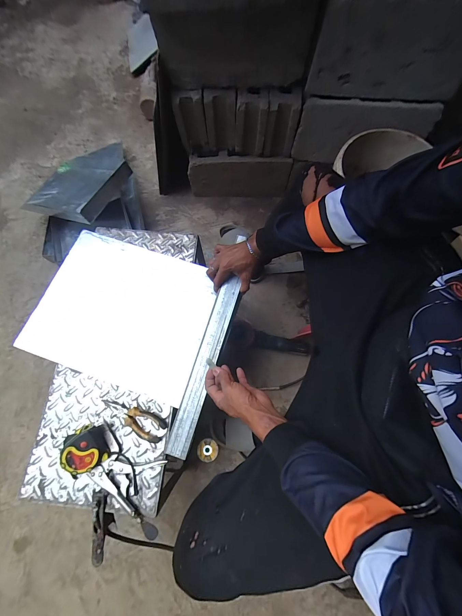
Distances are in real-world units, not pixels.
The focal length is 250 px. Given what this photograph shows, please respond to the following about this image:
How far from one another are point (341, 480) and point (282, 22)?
0.984 meters

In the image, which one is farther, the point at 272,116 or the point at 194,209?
the point at 194,209

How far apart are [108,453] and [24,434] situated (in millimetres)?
553

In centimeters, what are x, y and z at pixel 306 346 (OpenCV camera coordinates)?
(26.3, 13.3, 87.7)

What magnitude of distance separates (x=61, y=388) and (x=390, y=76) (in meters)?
1.186

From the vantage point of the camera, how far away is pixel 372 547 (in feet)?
0.824

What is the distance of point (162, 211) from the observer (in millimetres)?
1127

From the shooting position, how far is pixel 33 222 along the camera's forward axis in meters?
1.102

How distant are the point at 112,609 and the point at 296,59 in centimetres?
163.4

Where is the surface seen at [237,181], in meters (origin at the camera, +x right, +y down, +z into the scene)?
(0.026, -0.521, 1.038)

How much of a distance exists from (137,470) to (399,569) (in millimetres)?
484

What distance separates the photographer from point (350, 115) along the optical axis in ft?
2.567

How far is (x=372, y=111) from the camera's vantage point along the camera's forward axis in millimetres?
769

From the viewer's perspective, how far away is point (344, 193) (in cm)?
40.8

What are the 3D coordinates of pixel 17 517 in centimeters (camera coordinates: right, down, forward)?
(-66.1, 65.2, 78.3)

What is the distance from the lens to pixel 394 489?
327 millimetres

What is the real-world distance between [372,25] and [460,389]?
0.850 meters

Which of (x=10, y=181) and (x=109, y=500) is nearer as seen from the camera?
(x=109, y=500)

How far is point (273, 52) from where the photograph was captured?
0.694 meters

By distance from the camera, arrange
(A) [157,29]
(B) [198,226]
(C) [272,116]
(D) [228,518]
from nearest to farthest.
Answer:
(D) [228,518] < (A) [157,29] < (C) [272,116] < (B) [198,226]

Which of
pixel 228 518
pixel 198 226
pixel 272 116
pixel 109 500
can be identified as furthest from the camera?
pixel 198 226

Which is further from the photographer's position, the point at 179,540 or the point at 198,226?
the point at 198,226

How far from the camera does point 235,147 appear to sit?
930mm
